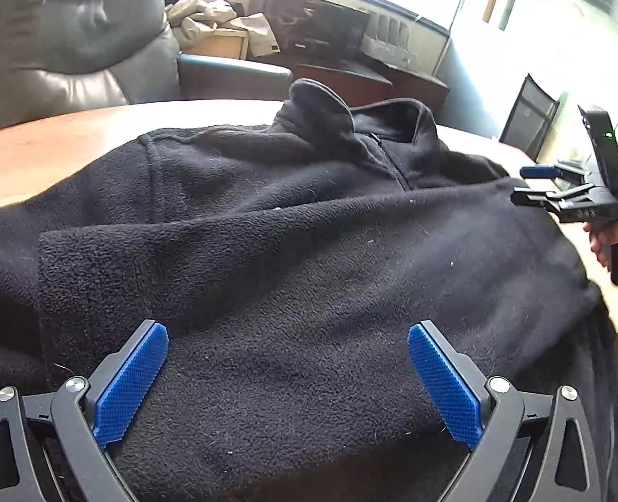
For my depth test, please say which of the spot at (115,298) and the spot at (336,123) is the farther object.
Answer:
the spot at (336,123)
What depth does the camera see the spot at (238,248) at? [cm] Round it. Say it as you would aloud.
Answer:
fourteen centimetres
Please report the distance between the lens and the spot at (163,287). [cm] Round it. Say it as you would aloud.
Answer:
thirteen centimetres
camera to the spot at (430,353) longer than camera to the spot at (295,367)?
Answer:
no
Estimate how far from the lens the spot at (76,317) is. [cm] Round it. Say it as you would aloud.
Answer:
ten centimetres
